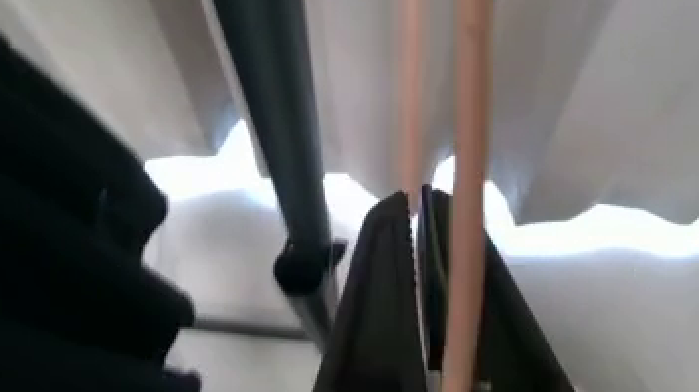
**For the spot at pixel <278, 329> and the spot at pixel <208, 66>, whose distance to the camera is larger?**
the spot at pixel <278, 329>

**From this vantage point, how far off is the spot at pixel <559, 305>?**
about 1076 millimetres

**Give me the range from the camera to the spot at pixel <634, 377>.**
about 1043 millimetres

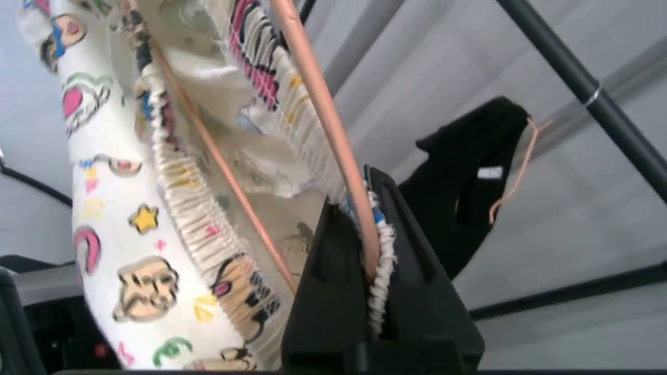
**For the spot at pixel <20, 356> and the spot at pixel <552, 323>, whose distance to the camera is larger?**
the spot at pixel <552, 323>

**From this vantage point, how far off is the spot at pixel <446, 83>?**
about 940 millimetres

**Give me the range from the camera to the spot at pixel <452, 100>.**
about 939 millimetres

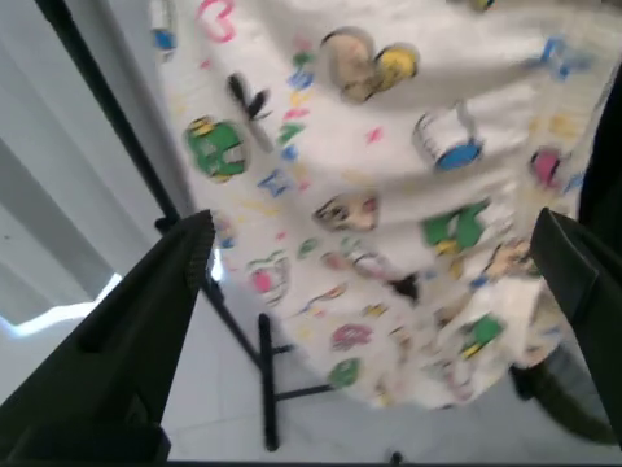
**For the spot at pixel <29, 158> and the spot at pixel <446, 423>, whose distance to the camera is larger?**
the spot at pixel <446, 423>

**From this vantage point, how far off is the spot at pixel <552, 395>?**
about 1017 millimetres

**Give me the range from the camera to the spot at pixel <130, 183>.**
about 1078 millimetres

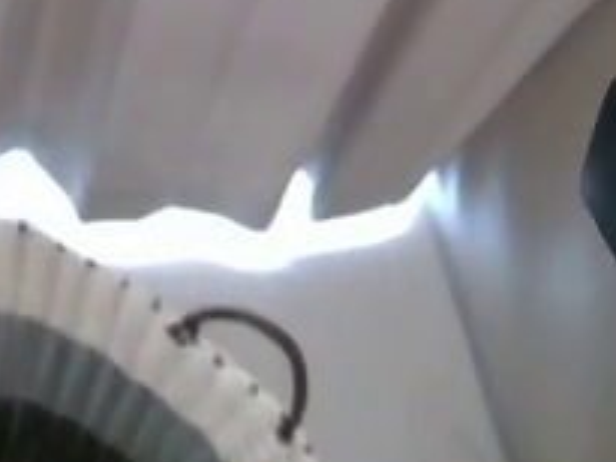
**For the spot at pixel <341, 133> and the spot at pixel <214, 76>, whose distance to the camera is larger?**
the spot at pixel <341, 133>

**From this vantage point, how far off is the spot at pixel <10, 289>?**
about 985 millimetres

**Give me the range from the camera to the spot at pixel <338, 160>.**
about 1527 millimetres

